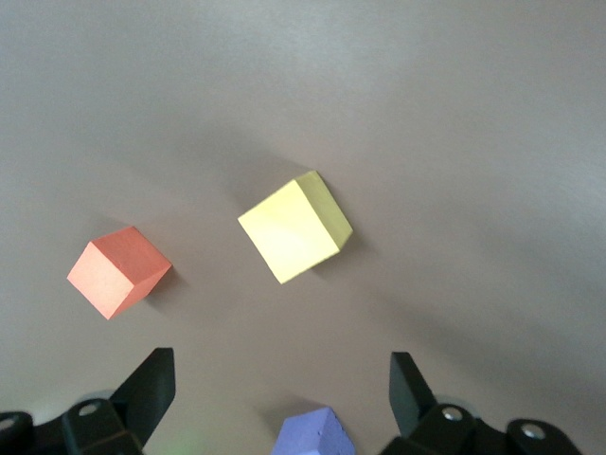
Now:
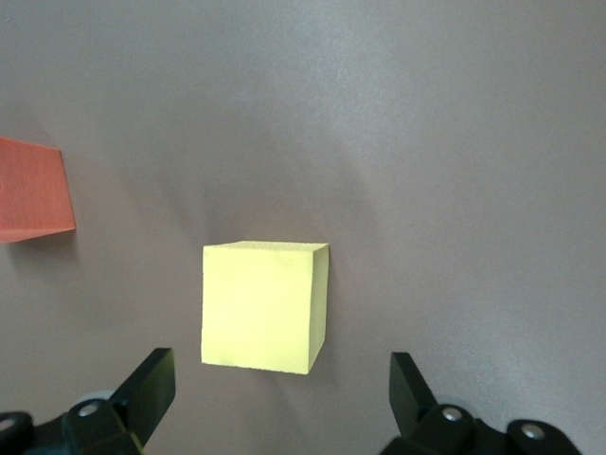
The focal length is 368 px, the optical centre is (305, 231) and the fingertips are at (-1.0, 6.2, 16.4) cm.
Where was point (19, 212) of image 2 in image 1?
[137, 271]
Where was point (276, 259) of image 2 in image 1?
[279, 197]
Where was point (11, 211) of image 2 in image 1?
[133, 273]
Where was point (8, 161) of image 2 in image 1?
[113, 248]
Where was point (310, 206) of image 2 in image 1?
[289, 154]
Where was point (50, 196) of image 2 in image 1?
[146, 253]
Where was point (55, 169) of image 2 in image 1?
[138, 237]
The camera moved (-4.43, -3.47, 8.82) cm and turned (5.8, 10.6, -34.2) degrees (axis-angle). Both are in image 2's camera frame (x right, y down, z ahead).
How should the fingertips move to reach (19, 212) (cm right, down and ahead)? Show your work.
Same point in image 1: (137, 271)
Lens distortion: small
Corrected for the turn = (137, 271) rotated by (-5.8, -10.6, 34.2) degrees = (46, 178)
Parallax in y = 178 - 212 = -34 px
Pixels from centre = 178 - 231 = -53 px
Depth = (focal length * move down - pixels from centre * move ahead) / parallax = (368 * (-3.47) - (-53) * 8.82) / (-34) = (-1276.96 - (-467.46)) / (-34) = -809.5 / (-34) = 23.8 cm
Right of the camera ≈ -18.7 cm
Down from the camera ≈ -1.2 cm
Offset = (right, down, depth) - fingertips = (-18.7, -1.2, 23.8) - (-1.0, 6.2, 16.4) = (-17.7, -7.4, 7.4) cm
Between the fingers? no
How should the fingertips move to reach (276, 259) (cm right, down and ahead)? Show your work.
Same point in image 1: (279, 197)
Lens distortion: small
Corrected for the turn = (279, 197) rotated by (-5.8, -10.6, 34.2) degrees = (227, 203)
Parallax in y = 203 - 259 = -56 px
Pixels from centre = 203 - 231 = -28 px
Depth = (focal length * move down - pixels from centre * move ahead) / parallax = (368 * (-3.47) - (-28) * 8.82) / (-56) = (-1276.96 - (-246.96)) / (-56) = -1030 / (-56) = 18.4 cm
Right of the camera = (x - centre x) * depth / focal length = (276 - 305) * 18.4 / 368 = -1.4 cm
Down from the camera = (y - centre y) * depth / focal length = (259 - 231) * 18.4 / 368 = 1.4 cm
Offset = (right, down, depth) - fingertips = (-1.4, 1.4, 18.4) - (-1.0, 6.2, 16.4) = (-0.4, -4.8, 2.0) cm
Between the fingers? no
